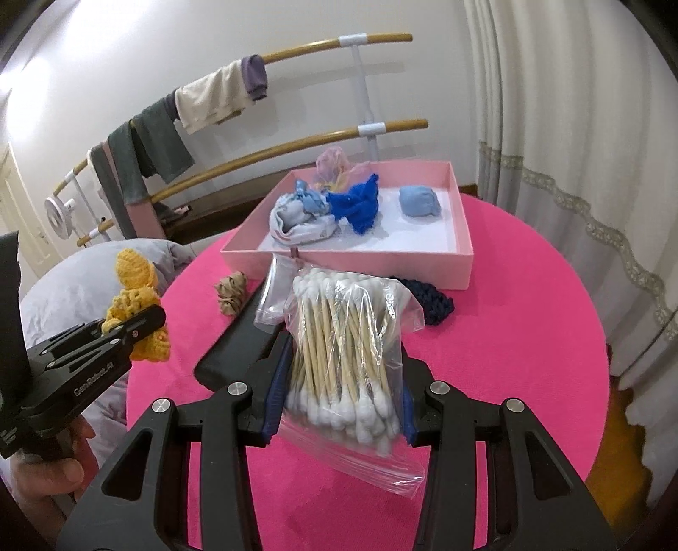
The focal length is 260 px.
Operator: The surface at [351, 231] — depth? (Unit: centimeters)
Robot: About 35.1 cm from the camera.
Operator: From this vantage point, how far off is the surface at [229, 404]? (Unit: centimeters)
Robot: Somewhere near 6.6 cm.
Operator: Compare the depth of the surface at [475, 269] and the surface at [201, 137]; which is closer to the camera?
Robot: The surface at [475, 269] sits closer.
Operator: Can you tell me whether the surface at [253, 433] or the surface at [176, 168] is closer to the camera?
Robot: That would be the surface at [253, 433].
